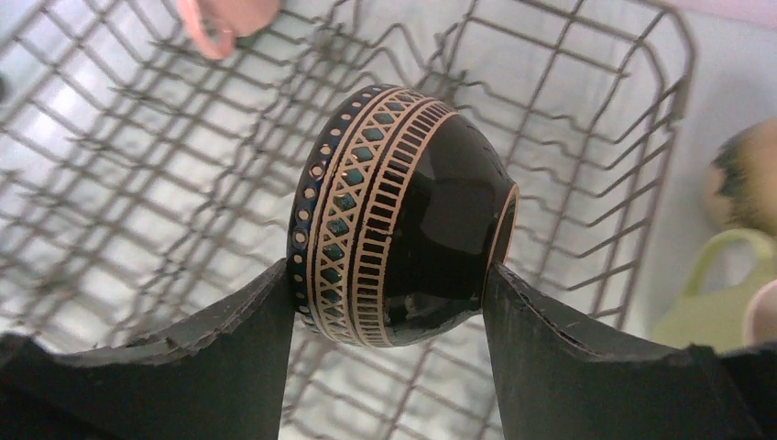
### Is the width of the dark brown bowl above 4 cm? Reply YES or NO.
YES.

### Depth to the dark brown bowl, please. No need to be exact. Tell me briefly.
About 12 cm from the camera.

